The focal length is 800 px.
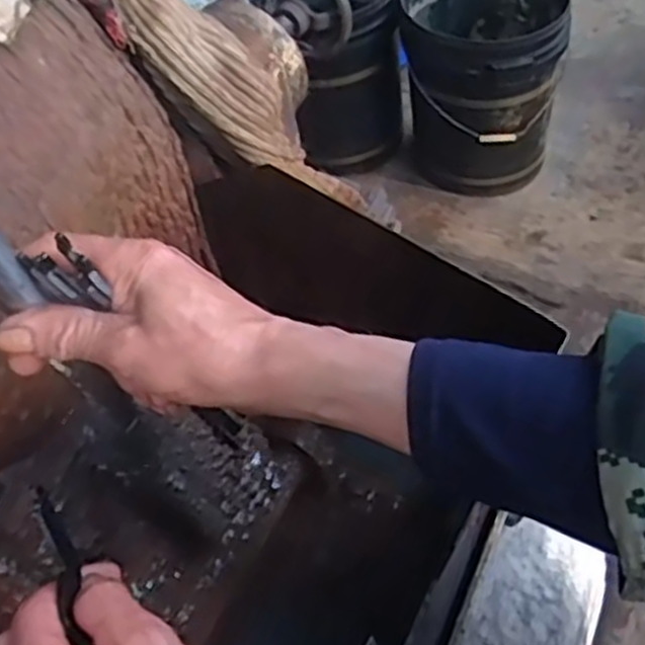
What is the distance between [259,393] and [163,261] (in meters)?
0.077

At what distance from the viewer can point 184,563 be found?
539mm

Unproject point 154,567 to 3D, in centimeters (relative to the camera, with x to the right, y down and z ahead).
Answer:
(-10.4, 15.3, 52.4)

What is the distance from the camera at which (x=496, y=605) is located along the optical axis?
21.90 inches

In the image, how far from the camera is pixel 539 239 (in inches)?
70.29

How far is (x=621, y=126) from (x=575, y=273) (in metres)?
0.592

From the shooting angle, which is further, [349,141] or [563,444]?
[349,141]

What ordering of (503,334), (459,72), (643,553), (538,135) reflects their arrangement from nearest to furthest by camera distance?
(643,553) < (503,334) < (459,72) < (538,135)

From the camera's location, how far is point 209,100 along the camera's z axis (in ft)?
1.902

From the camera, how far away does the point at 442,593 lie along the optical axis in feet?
1.551

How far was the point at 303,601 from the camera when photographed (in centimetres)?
58.2

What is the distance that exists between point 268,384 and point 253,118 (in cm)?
29.9

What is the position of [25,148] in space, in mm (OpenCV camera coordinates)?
(-176, -104, 486)

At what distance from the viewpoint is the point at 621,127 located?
6.706ft

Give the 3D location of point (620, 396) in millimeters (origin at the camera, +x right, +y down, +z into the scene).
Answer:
(119, 30, 314)

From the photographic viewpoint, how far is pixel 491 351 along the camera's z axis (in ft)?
1.179

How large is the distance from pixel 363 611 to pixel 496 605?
0.097 m

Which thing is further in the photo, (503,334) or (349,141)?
(349,141)

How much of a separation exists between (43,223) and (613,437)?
35.0 cm

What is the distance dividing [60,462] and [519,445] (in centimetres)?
26.3

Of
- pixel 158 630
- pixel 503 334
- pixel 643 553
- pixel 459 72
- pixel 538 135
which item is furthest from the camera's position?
pixel 538 135

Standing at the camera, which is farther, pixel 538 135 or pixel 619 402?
pixel 538 135

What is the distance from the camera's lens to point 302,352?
35.6 cm
